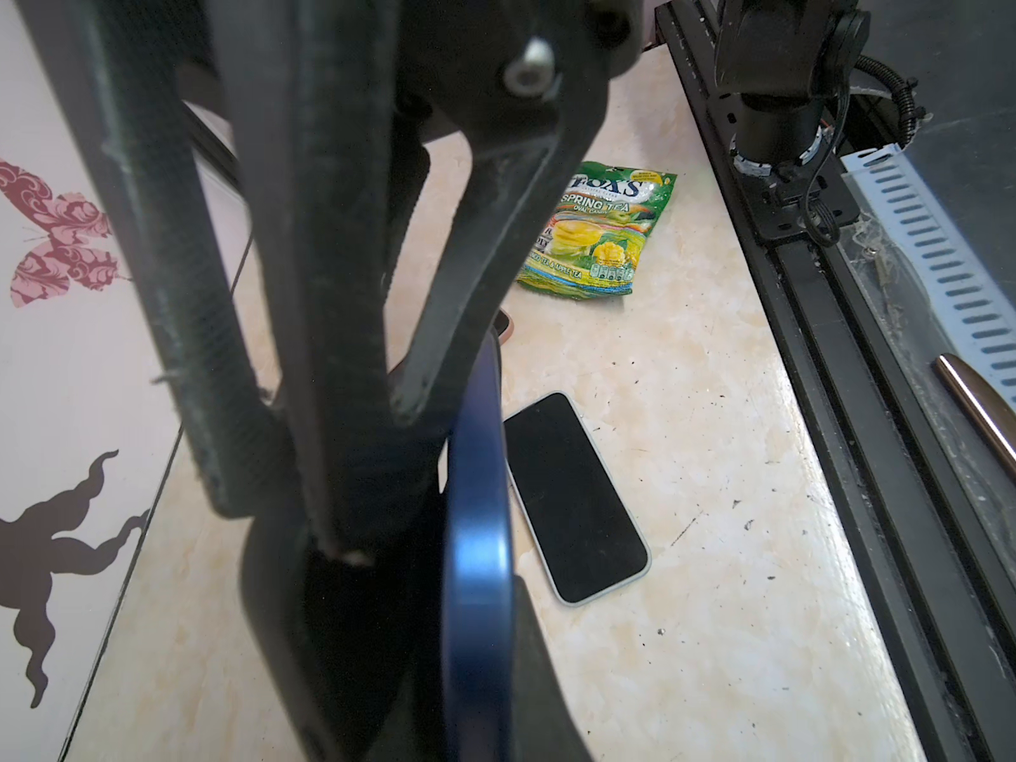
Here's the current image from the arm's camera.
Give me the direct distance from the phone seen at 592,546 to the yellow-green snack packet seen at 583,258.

The distance from the phone seen at 592,546 to the yellow-green snack packet seen at 583,258 is 24.0cm.

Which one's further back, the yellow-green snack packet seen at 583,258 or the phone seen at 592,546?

Of the yellow-green snack packet seen at 583,258 and the phone seen at 592,546, the camera is farther from the yellow-green snack packet.

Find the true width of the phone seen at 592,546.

The estimated width of the phone seen at 592,546 is 7.2cm.

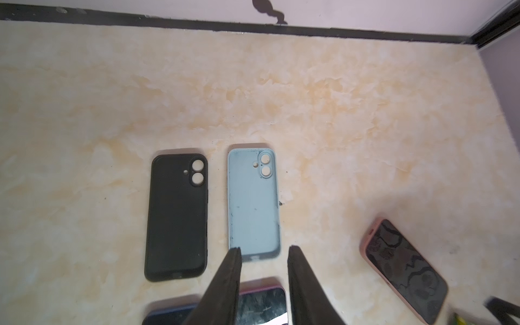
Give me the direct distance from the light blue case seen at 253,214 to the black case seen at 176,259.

The distance from the light blue case seen at 253,214 to the black case seen at 176,259 is 11.4cm.

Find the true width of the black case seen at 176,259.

The estimated width of the black case seen at 176,259 is 7.5cm.

